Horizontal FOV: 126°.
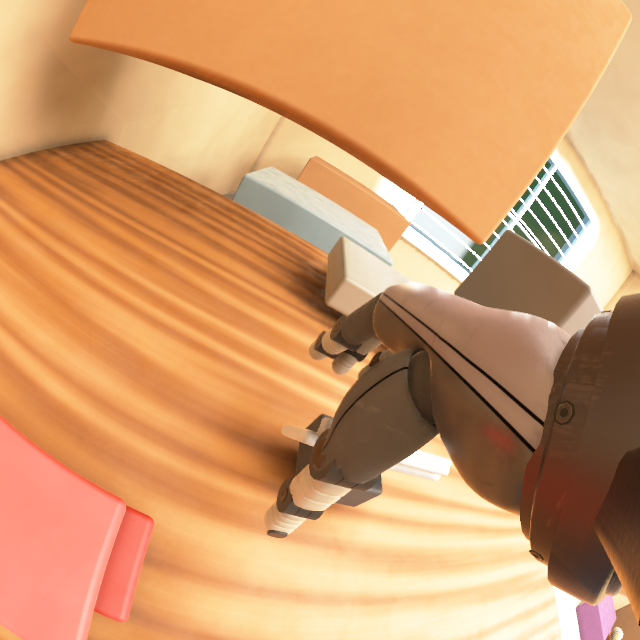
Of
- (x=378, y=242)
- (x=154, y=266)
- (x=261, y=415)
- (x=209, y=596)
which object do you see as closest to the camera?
(x=209, y=596)

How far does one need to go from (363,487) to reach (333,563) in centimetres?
13.9

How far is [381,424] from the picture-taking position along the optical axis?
2.96 inches

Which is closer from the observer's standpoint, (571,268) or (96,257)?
(96,257)

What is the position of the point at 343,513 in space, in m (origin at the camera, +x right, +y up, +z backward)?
(0.019, -0.160, -0.202)

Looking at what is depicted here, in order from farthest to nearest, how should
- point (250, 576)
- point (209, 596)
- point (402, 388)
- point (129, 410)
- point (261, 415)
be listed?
point (261, 415)
point (129, 410)
point (250, 576)
point (209, 596)
point (402, 388)

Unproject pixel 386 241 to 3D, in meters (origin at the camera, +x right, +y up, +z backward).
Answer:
(0.413, 0.487, -1.725)

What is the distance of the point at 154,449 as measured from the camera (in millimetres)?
162

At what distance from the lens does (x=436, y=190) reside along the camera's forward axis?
0.214 metres

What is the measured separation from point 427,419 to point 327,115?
0.219 meters

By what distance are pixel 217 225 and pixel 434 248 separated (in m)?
2.439

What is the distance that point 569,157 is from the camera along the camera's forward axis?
6.009 feet

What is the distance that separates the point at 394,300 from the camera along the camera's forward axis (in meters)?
0.108

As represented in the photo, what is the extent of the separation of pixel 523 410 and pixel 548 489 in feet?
0.051

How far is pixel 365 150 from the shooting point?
20.2 centimetres

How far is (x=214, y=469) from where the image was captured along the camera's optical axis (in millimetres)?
178

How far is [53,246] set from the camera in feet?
0.699

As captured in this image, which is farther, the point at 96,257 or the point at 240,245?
the point at 240,245

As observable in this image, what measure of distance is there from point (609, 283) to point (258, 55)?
4.648 meters

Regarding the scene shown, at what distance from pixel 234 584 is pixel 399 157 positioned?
1.070ft

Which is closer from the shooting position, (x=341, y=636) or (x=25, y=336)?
(x=341, y=636)

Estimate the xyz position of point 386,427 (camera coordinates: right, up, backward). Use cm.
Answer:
(1.8, -3.0, -7.5)

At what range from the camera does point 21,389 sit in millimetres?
120
